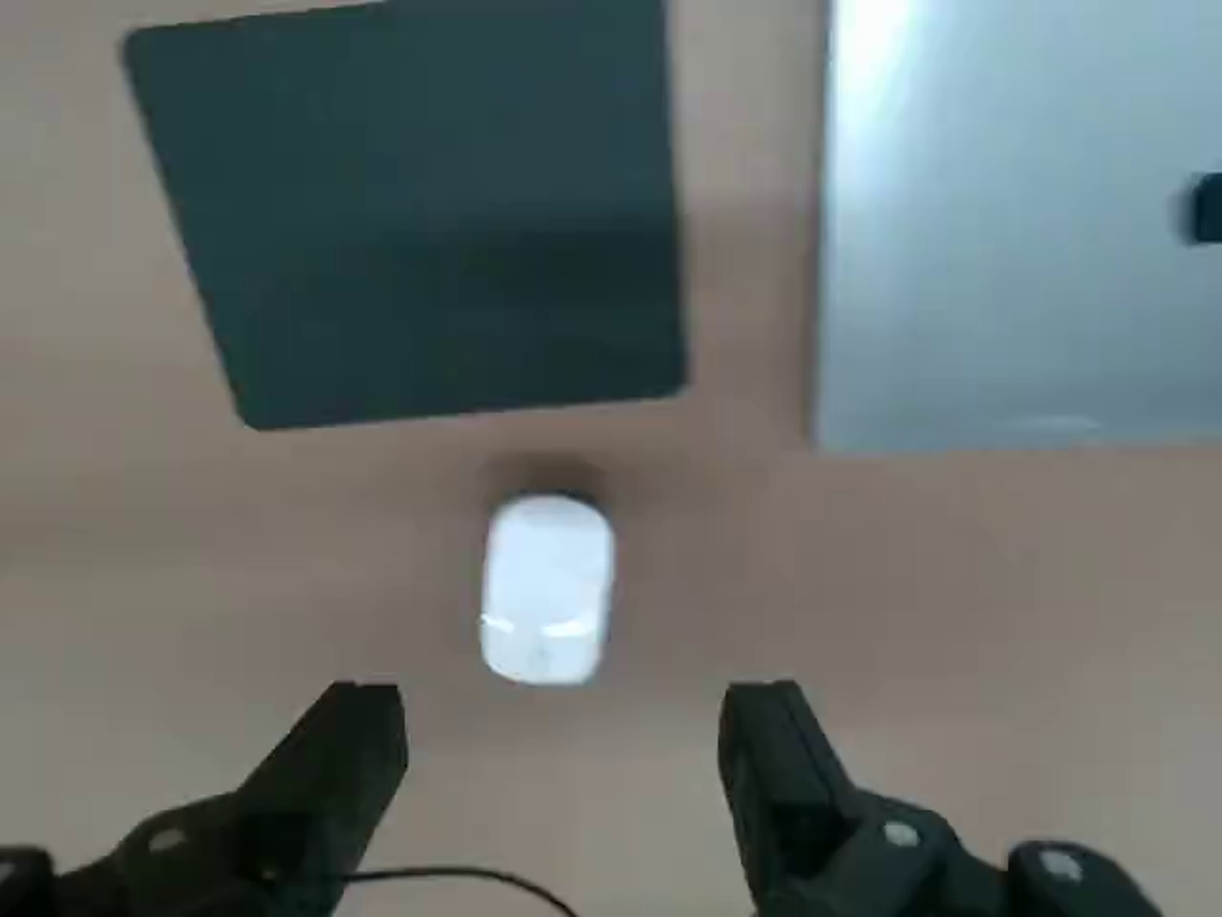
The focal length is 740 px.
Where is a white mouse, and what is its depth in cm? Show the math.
Location: (548, 564)
Edges: (483, 586), (609, 592)
Apparent span = √((609 - 483)² + (592 - 586)²) = 126 px
Real span ≈ 6.0 cm
Distance = focal length · real span / apparent span = 740 · 6.0 / 126 = 35.2 cm
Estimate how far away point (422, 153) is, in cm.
29.7
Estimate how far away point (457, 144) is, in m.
0.29
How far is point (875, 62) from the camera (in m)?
0.27
